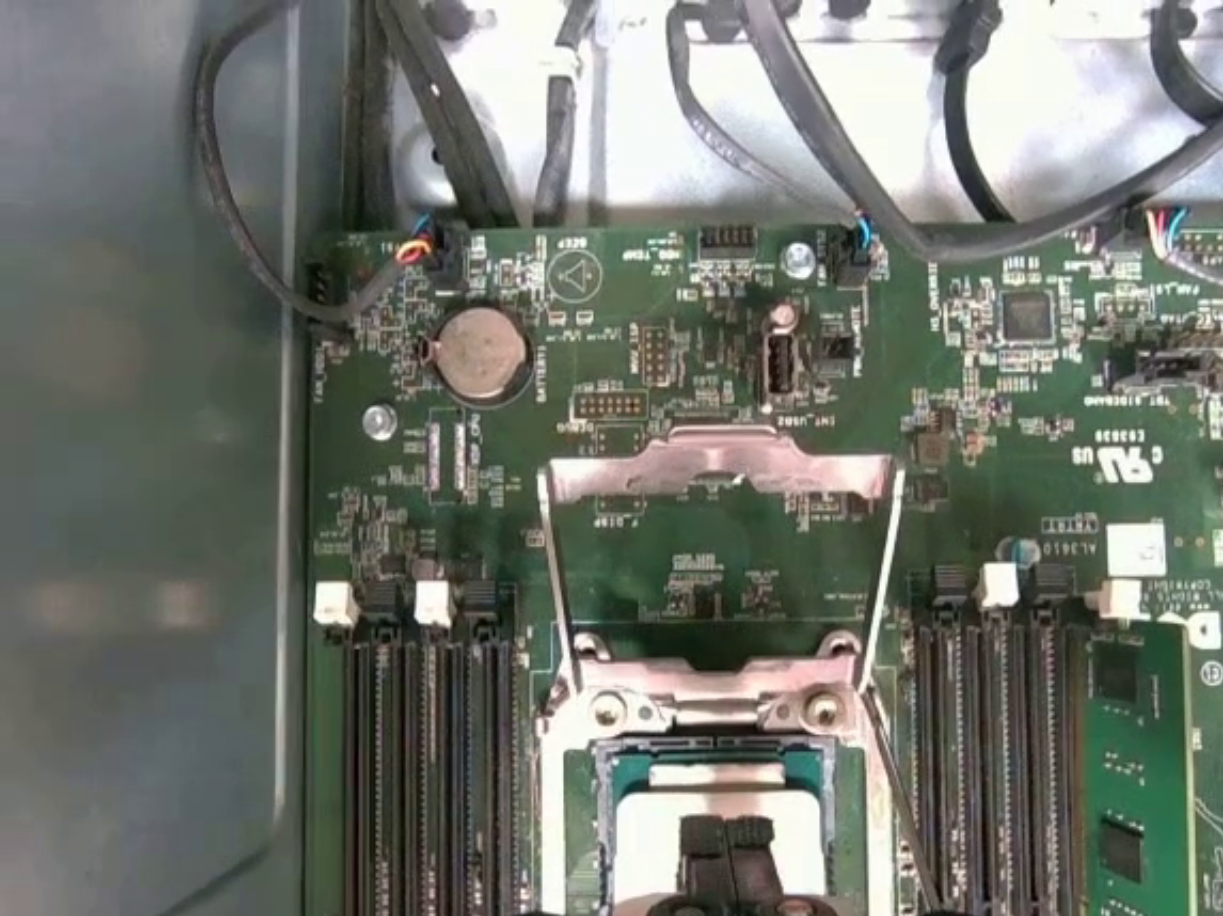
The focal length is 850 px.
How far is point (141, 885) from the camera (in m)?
0.13
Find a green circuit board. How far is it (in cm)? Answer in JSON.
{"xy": [1078, 404], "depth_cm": 18.9}
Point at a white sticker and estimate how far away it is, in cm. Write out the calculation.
Position in the image: (1136, 545)
Opposite edges: (1109, 551), (1164, 549)
Apparent size = sqrt((1164 - 1109)**2 + (551 - 549)**2) = 55 px
True size ~ 1.3 cm
Depth = focal length * true size / apparent size = 850 * 1.3 / 55 = 20.1 cm
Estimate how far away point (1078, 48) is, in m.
0.21
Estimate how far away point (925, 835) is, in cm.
18.2
